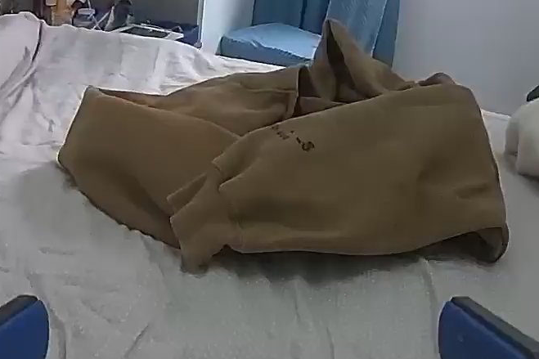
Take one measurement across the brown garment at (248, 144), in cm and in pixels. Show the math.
True size ≈ 51.9 cm
Edges: (61, 148), (487, 140)
Size in the image = sqrt((487 - 61)^2 + (148 - 140)^2) = 426 px
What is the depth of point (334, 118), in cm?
65.3
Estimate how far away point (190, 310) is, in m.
0.542
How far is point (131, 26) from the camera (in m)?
1.763
